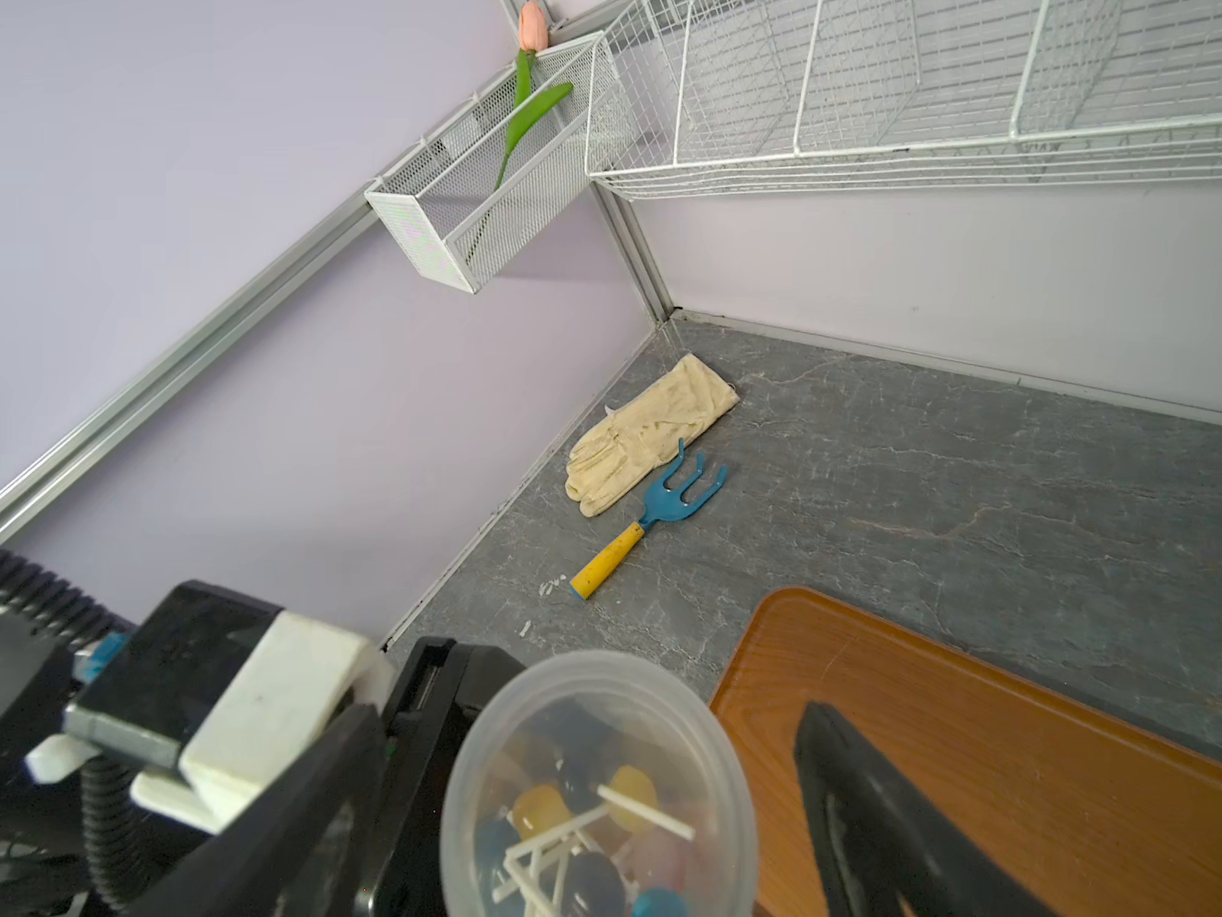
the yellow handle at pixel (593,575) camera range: 57.4 centimeters
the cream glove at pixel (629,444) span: 24.4 centimeters
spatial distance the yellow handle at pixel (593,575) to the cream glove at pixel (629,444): 18.0 centimeters
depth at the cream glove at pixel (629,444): 68.0 centimeters
